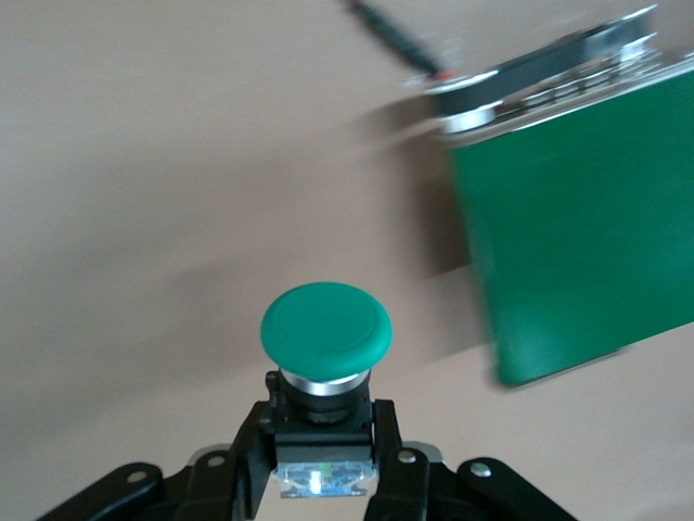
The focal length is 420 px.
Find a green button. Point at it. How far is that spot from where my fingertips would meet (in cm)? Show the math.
Where the fingertips would meet: pixel (324, 424), depth ≈ 16.4 cm
Green button: pixel (326, 330), depth ≈ 12.2 cm
Forward = object depth - fingertip depth = 12.2 - 16.4 = -4.2 cm
Right of the fingertips ≈ 0.4 cm
Down from the fingertips ≈ -4.3 cm
Total distance = sqrt(forward^2 + right^2 + down^2) = sqrt((-4.2)^2 + 0.4^2 + (-4.3)^2) = 6.0 cm
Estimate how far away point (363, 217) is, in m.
0.264
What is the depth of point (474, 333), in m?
0.316
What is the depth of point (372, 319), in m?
0.125
